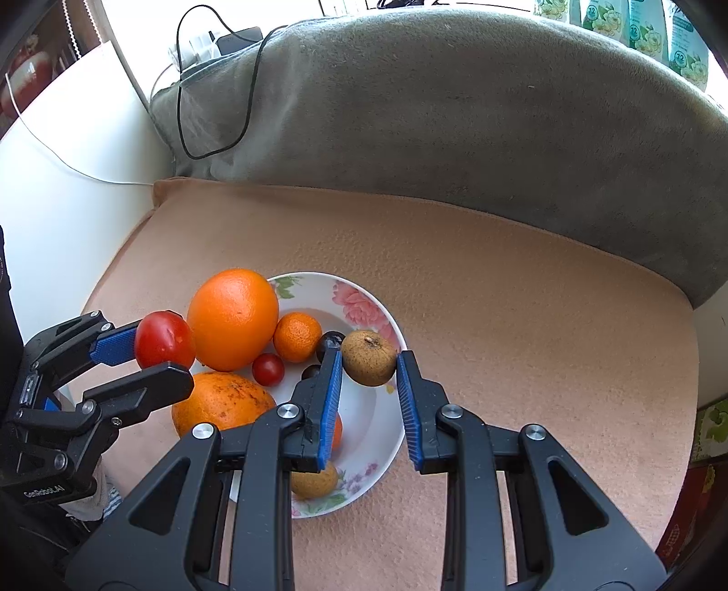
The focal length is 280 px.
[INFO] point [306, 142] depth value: 23.1 cm.
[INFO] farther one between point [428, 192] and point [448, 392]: Point [428, 192].
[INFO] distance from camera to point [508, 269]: 20.5 cm.
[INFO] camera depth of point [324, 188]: 29.8 cm.
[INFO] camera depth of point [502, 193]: 20.4 cm.
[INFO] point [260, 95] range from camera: 21.5 cm.
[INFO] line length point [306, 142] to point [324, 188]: 7.2 cm.
